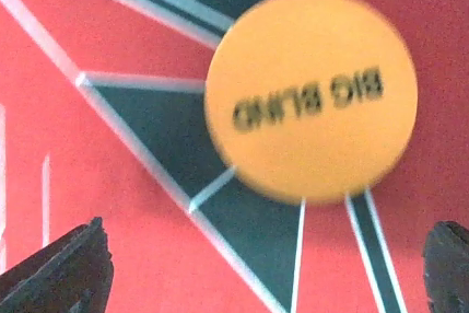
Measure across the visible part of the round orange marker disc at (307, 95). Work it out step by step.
True size ≈ 4.8 cm
Edges: (206, 95), (417, 95)
Apparent size = 417 - 206 = 211 px
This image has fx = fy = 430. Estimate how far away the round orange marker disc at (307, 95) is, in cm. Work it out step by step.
Distance = focal length * true size / apparent size = 430 * 4.8 / 211 = 9.8 cm
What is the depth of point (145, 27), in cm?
10.5
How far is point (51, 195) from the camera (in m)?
0.11
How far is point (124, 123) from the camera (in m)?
0.11
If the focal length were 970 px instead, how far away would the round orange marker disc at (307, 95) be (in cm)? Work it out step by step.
Distance = focal length * true size / apparent size = 970 * 4.8 / 211 = 22.1 cm
